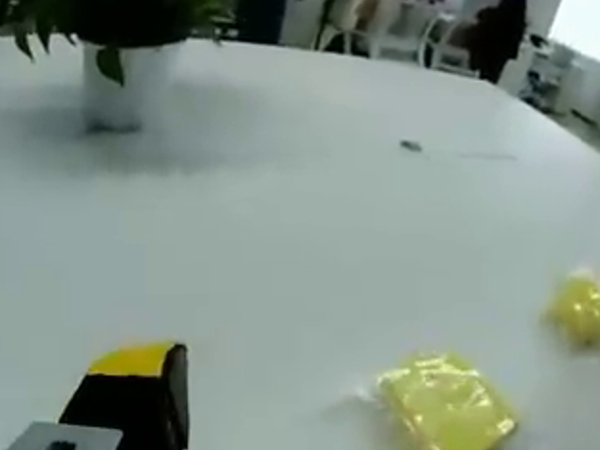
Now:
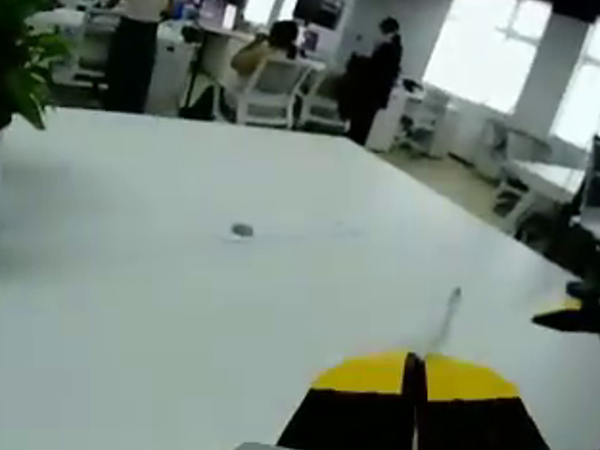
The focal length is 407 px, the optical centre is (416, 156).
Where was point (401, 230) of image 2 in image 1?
[547, 163]
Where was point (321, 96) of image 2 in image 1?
[451, 45]
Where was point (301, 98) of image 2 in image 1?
[432, 46]
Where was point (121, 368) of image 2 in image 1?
[307, 251]
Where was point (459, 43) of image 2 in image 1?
[584, 1]
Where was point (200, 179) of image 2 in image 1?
[362, 102]
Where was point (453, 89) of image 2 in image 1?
[578, 46]
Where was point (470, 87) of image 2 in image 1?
[595, 46]
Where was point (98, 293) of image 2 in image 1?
[279, 188]
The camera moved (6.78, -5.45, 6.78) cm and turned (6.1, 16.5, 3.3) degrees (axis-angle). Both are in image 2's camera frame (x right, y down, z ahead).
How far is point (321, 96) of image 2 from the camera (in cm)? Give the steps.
Match in image 1: (451, 45)
Lens distortion: small
Corrected for the turn = (451, 45) rotated by (-6.1, -16.5, -3.3) degrees = (328, 91)
Parallax in x = 328 - 321 = 7 px, too small to triangulate
Depth ≈ 317.4 cm
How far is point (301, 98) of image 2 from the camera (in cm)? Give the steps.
Match in image 1: (432, 46)
Lens distortion: small
Corrected for the turn = (432, 46) rotated by (-6.1, -16.5, -3.3) degrees = (308, 92)
Parallax in x = 308 - 301 = 7 px, too small to triangulate
Depth ≈ 298.2 cm
